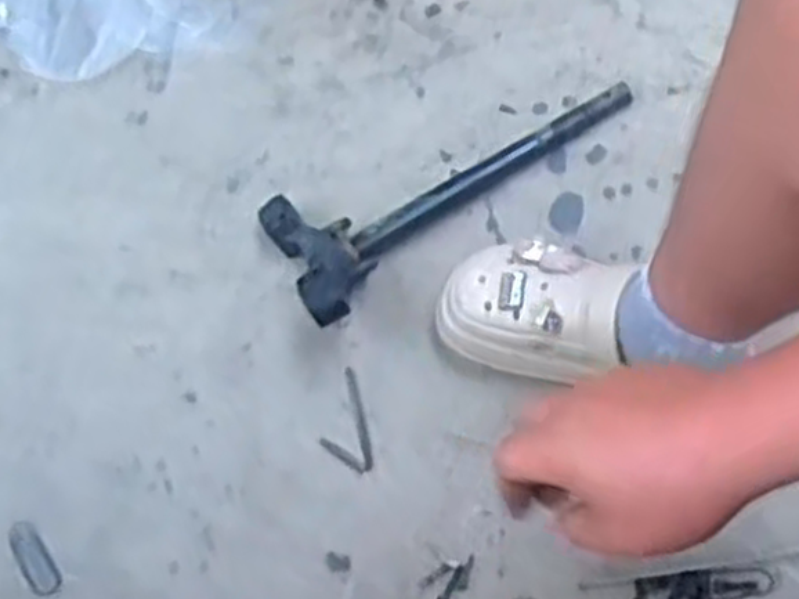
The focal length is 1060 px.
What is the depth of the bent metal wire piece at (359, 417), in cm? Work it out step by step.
Opposite edges: (346, 367), (365, 475)
Physical span ~ 9.7 cm
Apparent span = sqrt((365 - 346)**2 + (475 - 367)**2) = 110 px
Distance = focal length * physical span / apparent span = 1060 * 9.7 / 110 = 93.5 cm
